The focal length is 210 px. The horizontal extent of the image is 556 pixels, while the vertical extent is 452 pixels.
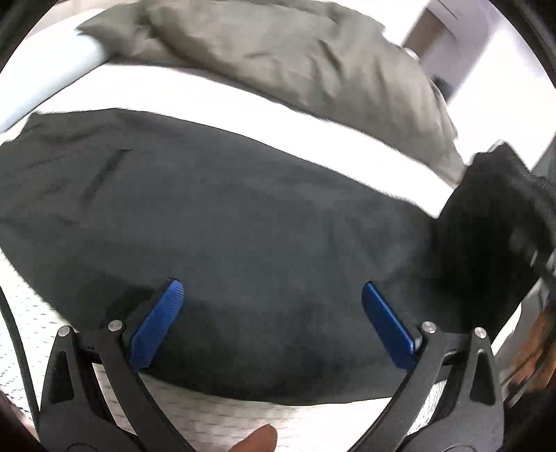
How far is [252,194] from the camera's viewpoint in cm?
20.5

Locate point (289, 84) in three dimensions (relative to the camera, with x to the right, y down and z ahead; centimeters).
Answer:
(4.1, -34.6, 45.8)

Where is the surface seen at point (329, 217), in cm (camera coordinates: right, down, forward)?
(6.0, -0.5, 22.3)

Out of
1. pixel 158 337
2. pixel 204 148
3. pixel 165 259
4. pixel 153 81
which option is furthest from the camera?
pixel 153 81

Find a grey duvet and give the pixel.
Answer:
(295, 52)

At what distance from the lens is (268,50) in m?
0.429

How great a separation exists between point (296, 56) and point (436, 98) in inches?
17.72

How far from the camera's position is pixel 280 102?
0.462 metres

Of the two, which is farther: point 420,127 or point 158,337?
point 420,127

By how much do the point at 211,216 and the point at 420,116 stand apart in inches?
24.72

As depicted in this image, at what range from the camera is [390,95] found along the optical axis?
1.429ft

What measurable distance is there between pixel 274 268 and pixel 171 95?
41.9 cm

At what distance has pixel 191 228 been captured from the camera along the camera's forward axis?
16.7 centimetres

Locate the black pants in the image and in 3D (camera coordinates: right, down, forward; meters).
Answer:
(243, 226), at (-0.026, 0.003, 0.186)

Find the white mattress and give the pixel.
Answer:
[243, 417]

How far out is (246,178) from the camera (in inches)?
8.30

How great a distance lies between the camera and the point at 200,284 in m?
0.149

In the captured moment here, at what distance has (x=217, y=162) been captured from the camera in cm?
20.6

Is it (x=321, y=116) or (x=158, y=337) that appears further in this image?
(x=321, y=116)

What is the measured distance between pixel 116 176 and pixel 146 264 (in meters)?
0.093
